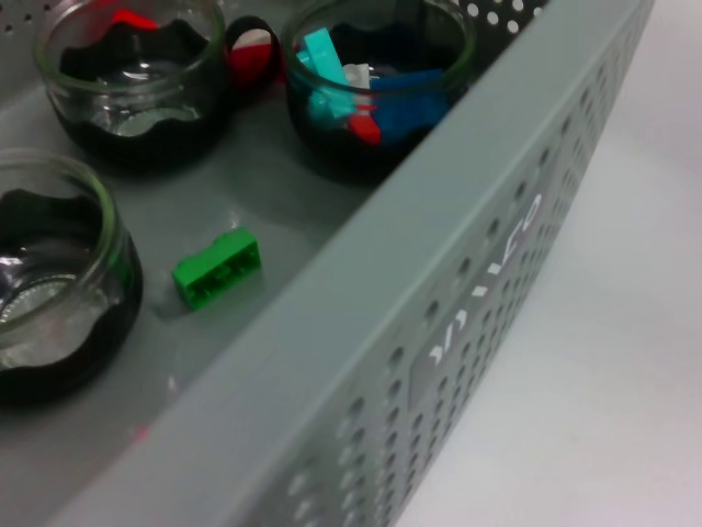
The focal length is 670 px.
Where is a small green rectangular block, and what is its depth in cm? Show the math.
Location: (211, 271)
Opposite edges: (180, 291), (256, 240)
Size in the image = √((256 - 180)² + (291 - 240)²) = 92 px
True size ≈ 3.2 cm
Distance from the camera = focal length × true size / size in the image = 670 × 3.2 / 92 = 23.3 cm
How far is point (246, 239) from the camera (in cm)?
24.3
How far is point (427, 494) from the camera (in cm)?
20.1
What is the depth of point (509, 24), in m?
0.286
